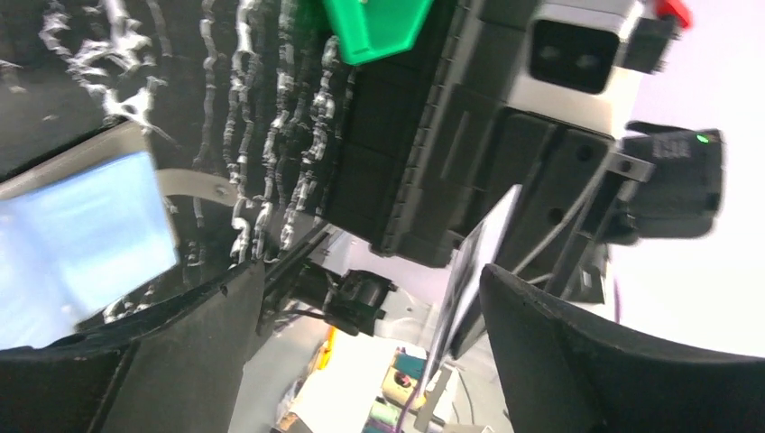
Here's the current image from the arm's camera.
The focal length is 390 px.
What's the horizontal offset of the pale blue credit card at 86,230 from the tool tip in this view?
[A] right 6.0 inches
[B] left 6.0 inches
B
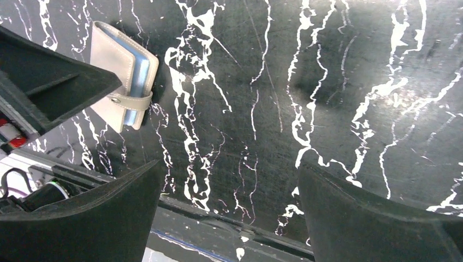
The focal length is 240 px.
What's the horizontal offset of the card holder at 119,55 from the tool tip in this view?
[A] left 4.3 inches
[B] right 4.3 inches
A
